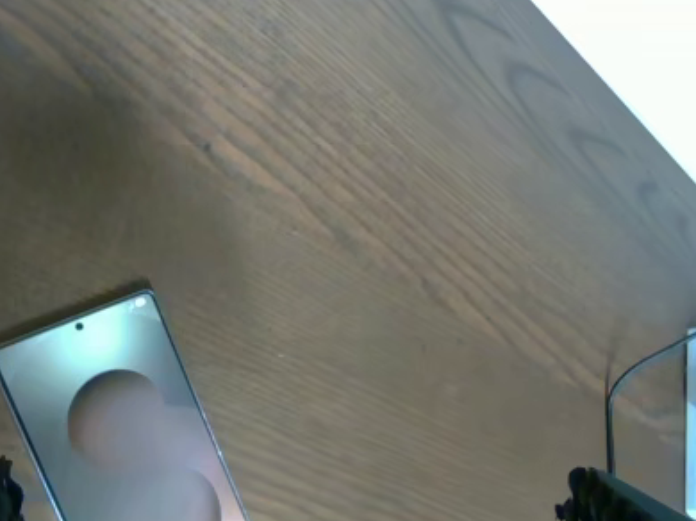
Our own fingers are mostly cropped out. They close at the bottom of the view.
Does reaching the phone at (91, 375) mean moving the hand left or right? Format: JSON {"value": "left"}
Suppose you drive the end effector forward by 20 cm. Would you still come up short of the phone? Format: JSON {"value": false}
